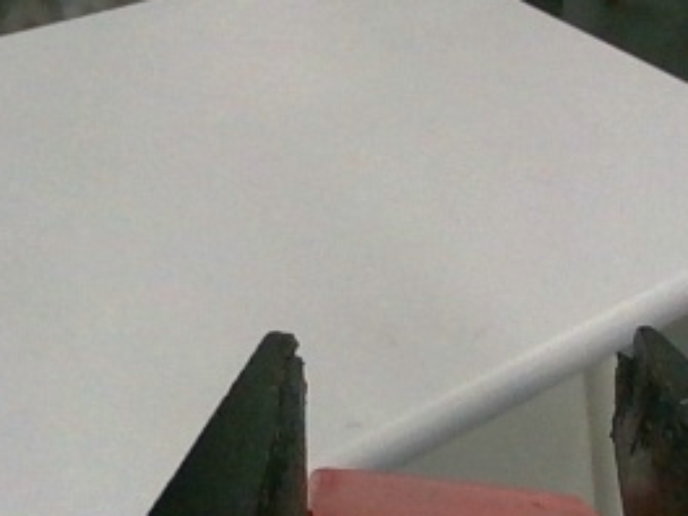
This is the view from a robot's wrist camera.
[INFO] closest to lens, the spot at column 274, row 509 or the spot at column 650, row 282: the spot at column 274, row 509
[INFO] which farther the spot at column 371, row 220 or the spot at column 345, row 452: the spot at column 371, row 220
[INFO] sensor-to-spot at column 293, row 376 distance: 9.5 centimetres
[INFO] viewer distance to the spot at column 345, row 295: 52.9 centimetres
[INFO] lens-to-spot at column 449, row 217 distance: 58.4 centimetres
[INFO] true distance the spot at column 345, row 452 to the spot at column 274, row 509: 36.9 centimetres
